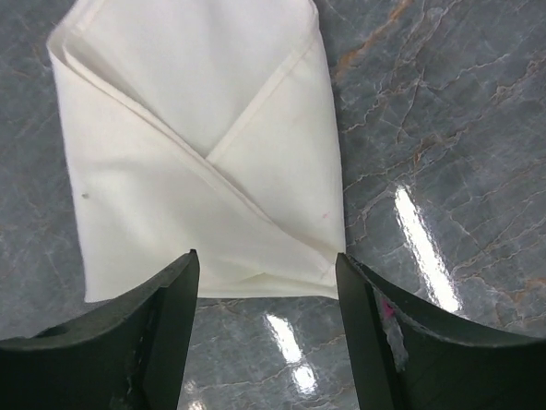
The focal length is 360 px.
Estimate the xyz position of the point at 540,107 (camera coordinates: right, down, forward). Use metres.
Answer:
(0.178, -0.065, 0.240)

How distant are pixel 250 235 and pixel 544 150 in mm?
216

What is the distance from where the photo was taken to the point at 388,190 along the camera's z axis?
26.8 centimetres

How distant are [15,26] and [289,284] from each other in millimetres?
348

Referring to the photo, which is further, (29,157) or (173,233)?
(29,157)

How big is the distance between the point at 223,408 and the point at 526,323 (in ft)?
0.823

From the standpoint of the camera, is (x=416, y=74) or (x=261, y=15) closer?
(x=416, y=74)

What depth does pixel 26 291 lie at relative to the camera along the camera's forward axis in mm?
359

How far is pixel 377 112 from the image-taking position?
266 mm

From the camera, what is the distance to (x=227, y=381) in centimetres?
31.2

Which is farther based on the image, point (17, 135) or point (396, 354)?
point (17, 135)

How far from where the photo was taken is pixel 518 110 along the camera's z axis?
0.243 m

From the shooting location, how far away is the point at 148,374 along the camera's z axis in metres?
0.085

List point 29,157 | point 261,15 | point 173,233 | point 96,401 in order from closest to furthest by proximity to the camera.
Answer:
point 96,401 → point 261,15 → point 173,233 → point 29,157

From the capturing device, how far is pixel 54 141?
0.336 meters

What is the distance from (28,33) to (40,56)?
0.025m

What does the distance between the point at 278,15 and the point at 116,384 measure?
0.910ft

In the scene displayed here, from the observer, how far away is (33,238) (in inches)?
13.85

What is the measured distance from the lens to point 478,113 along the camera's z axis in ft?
0.818

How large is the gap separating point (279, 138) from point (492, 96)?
151 mm

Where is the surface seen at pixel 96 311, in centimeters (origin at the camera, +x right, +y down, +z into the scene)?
(-4.4, 2.6, 8.8)

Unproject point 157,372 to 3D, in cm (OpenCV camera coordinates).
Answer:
(-3.0, 4.3, 9.2)

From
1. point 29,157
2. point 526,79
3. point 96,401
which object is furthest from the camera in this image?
point 29,157
